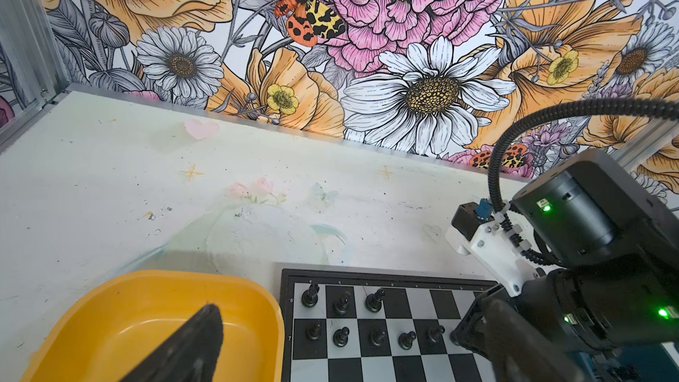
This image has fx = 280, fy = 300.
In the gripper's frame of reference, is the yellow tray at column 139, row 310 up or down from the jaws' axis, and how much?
14cm down
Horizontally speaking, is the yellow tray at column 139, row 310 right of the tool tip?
No
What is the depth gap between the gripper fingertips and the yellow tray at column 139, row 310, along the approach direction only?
11cm
